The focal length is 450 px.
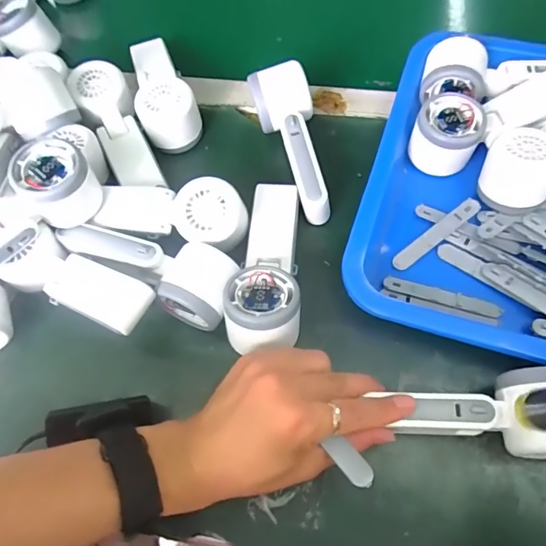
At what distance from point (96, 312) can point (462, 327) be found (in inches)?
11.48

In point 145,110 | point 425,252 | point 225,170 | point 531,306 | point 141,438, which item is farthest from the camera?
point 225,170

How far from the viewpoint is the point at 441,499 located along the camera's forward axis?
31.7cm

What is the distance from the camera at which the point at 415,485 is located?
0.320 meters

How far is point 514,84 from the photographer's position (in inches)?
16.79

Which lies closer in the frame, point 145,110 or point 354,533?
point 354,533

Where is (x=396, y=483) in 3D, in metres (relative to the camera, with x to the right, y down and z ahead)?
(0.088, 0.149, 0.321)

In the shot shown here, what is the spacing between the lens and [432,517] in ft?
1.027

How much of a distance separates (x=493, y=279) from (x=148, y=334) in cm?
29.5

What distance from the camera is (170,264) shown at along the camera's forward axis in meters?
0.374

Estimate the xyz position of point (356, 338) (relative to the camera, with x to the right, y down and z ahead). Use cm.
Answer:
(6.9, 5.4, 37.5)

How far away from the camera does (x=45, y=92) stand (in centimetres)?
42.5

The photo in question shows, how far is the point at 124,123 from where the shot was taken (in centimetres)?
46.1

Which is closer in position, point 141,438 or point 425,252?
point 141,438

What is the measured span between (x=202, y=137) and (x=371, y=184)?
19.2 cm

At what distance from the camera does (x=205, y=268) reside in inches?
14.28

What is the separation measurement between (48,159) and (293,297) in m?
0.228

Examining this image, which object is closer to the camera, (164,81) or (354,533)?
(354,533)

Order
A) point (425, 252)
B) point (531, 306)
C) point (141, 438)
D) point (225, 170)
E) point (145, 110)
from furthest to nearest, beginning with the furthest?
point (225, 170)
point (145, 110)
point (425, 252)
point (531, 306)
point (141, 438)

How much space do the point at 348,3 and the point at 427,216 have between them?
65.2 centimetres

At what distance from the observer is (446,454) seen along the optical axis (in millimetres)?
327

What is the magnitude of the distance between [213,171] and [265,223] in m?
0.112

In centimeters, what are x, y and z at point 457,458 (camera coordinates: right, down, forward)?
(13.3, 13.4, 32.6)
